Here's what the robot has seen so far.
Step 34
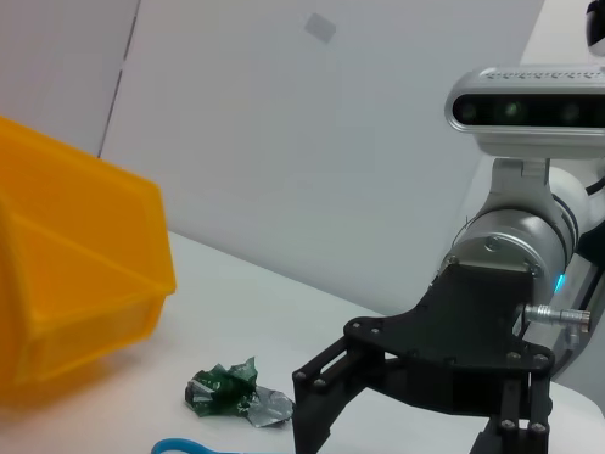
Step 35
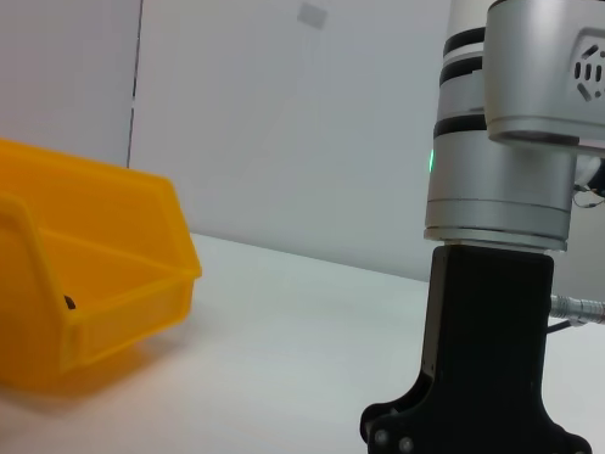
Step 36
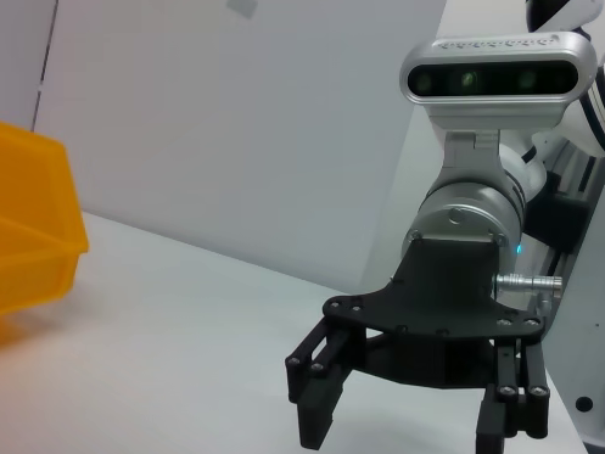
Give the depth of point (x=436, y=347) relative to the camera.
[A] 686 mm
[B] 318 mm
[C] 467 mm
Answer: [B] 318 mm
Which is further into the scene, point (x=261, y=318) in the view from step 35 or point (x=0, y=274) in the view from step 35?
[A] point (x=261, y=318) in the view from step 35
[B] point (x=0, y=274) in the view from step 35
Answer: [A] point (x=261, y=318) in the view from step 35
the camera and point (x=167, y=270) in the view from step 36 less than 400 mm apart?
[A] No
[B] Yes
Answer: [A] No
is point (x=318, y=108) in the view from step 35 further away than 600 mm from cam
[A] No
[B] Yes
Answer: [B] Yes
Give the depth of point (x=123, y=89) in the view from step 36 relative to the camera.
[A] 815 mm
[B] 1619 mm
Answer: [A] 815 mm
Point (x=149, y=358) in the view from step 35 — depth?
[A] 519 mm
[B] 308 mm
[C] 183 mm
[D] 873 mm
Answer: [A] 519 mm
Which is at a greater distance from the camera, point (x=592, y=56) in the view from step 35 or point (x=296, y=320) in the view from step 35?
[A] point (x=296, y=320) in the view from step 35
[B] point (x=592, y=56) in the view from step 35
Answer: [A] point (x=296, y=320) in the view from step 35
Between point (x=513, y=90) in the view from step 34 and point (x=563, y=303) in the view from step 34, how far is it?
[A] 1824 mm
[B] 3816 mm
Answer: [A] 1824 mm
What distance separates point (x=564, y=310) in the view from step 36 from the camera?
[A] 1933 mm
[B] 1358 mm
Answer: [A] 1933 mm
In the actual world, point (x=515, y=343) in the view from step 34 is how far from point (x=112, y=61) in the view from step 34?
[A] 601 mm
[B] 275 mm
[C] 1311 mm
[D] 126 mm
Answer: [A] 601 mm
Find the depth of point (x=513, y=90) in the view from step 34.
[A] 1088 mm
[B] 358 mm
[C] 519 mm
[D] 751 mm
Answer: [B] 358 mm
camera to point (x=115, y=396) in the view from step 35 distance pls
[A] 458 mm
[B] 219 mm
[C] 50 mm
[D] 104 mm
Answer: [A] 458 mm
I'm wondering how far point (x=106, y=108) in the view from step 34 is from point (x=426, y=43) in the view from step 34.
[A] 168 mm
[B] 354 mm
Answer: [B] 354 mm
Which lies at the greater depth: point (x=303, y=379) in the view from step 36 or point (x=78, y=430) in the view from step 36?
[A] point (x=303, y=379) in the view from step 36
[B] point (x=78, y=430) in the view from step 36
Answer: [B] point (x=78, y=430) in the view from step 36
